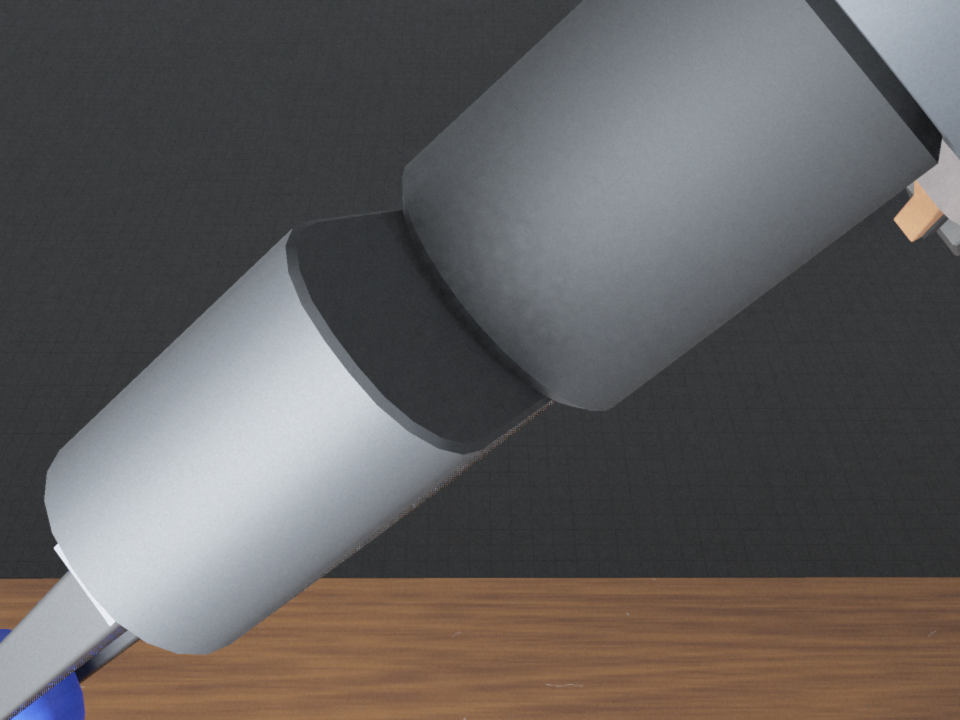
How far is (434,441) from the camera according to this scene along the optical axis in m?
0.16

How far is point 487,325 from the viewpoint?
0.19 m

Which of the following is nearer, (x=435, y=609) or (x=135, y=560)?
(x=135, y=560)

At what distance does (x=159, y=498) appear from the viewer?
0.557 feet

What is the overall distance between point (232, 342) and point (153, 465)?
0.02 meters

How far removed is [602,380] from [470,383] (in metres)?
0.03

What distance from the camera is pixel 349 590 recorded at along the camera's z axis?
2.605ft

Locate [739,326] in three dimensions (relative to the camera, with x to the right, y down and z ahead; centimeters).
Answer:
(56.3, -7.3, 256.1)

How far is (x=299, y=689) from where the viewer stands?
0.73 metres

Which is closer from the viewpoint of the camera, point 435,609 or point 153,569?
point 153,569

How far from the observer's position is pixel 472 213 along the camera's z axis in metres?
0.19

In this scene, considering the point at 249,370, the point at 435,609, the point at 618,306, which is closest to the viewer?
the point at 249,370

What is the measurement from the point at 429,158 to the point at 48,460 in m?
2.18

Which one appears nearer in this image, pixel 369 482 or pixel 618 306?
pixel 369 482

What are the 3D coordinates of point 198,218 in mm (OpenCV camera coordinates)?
(-693, -348, 2908)

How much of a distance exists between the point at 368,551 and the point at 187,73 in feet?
6.78

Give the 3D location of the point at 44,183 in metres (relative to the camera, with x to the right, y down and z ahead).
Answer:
(-1.121, -0.454, 3.041)

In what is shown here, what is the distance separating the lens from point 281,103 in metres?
3.41

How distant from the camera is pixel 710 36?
0.554 feet

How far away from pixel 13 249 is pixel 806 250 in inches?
112.62

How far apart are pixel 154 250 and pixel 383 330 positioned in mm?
2742

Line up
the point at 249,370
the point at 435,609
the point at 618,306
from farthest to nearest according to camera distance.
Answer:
the point at 435,609, the point at 618,306, the point at 249,370

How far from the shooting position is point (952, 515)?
6.927 ft
